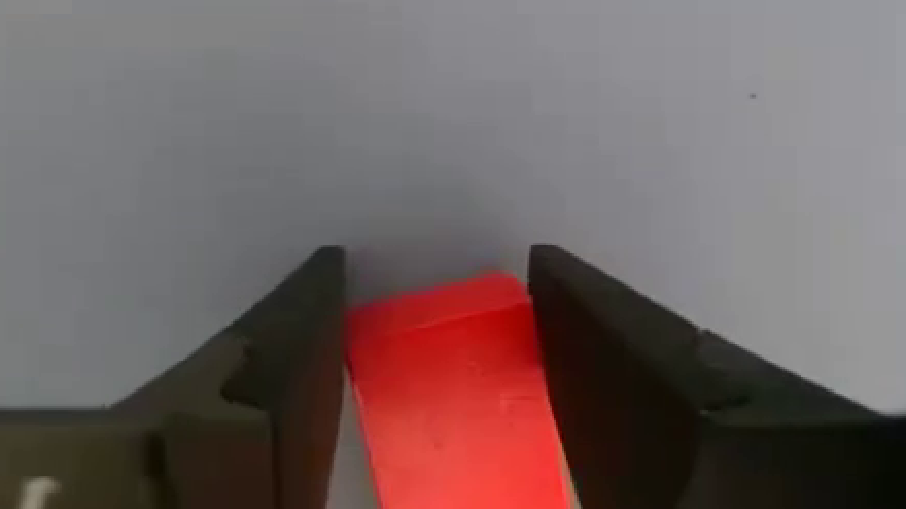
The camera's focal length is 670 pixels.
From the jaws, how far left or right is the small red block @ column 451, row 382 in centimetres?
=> Right: 0.1 cm
